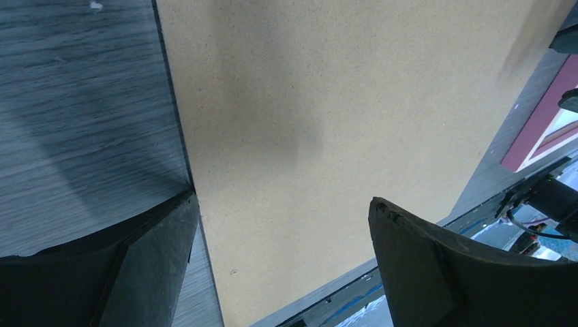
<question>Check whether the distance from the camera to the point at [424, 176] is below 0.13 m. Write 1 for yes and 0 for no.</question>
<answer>0</answer>
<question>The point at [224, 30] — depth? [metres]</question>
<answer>about 0.111 m</answer>
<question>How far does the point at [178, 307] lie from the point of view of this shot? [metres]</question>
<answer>about 0.202 m</answer>
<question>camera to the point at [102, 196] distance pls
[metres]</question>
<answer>about 0.125 m</answer>
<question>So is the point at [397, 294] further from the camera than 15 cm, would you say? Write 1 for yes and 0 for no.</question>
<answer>0</answer>
